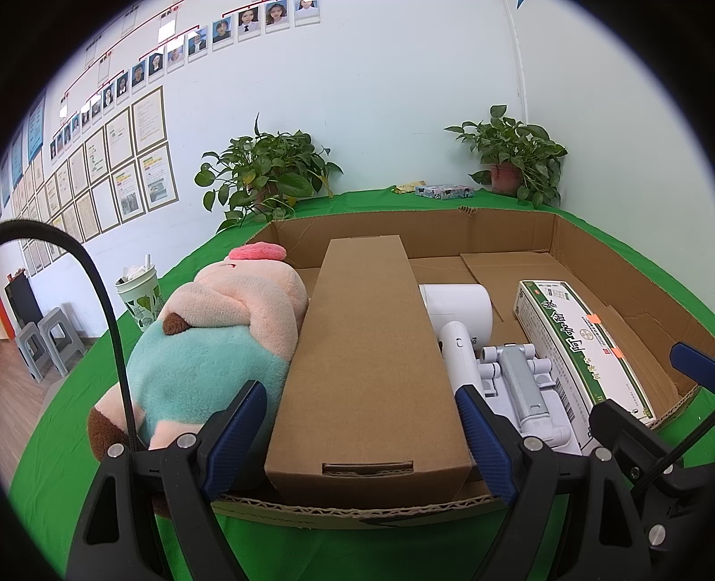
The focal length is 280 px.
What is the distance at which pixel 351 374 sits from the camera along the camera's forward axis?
117 mm

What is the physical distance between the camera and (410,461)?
0.261ft

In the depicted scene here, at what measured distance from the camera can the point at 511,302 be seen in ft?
0.830

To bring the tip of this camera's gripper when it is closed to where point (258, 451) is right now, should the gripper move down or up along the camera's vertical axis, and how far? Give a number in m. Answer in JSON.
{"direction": "down", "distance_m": 0.028}

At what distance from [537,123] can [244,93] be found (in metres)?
1.131

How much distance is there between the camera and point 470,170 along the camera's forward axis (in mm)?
924

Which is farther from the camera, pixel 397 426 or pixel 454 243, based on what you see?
pixel 454 243

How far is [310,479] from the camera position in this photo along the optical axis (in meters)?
0.078

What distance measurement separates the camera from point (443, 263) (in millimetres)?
343

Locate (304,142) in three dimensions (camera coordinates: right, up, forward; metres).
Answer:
(-0.188, 0.584, 0.844)

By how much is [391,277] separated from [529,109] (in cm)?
112.8

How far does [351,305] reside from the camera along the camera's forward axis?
0.165 metres

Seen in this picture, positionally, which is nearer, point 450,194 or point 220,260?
point 220,260

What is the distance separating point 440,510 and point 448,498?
20 millimetres

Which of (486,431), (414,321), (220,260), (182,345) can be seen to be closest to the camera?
(486,431)

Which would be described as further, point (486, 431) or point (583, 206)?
point (583, 206)

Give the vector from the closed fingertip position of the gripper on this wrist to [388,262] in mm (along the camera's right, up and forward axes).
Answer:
(25, 69, 86)

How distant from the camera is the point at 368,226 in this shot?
341mm

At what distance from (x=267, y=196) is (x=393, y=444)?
836 mm

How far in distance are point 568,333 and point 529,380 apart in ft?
0.167

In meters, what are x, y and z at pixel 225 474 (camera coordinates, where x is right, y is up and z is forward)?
(-0.041, -0.053, 0.067)

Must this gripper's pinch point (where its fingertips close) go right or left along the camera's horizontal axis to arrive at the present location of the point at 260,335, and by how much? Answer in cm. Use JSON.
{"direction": "left", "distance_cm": 4.5}

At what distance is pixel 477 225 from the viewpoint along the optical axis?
33.8cm

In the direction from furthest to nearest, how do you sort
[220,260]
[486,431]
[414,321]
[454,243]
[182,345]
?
[220,260] > [454,243] > [414,321] > [182,345] > [486,431]

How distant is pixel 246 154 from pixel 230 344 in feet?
2.994

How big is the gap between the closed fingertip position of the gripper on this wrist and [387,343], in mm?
22

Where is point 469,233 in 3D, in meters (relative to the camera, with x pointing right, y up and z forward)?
(0.152, 0.099, 0.343)
